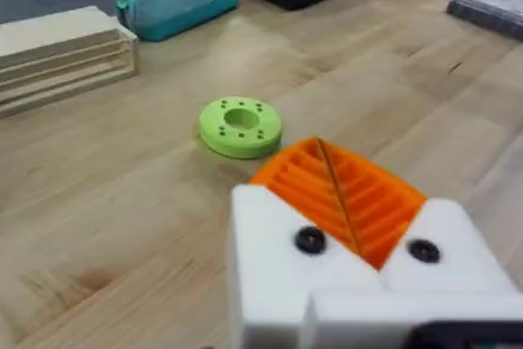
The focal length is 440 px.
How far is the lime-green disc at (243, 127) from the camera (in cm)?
45.6
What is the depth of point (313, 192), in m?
0.162
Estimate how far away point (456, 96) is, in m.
0.571
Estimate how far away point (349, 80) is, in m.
0.581
